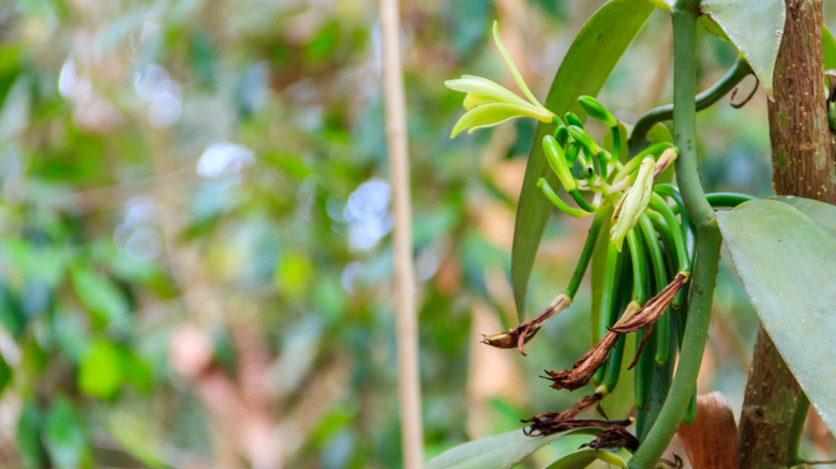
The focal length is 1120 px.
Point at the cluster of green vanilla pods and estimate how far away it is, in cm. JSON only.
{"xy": [613, 215], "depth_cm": 65.4}
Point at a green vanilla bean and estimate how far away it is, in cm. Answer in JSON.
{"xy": [658, 286], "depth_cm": 70.3}
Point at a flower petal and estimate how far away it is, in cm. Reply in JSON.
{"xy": [493, 116], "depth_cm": 72.3}
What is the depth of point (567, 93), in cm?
77.6
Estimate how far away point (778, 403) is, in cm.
72.8
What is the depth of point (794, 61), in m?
0.700
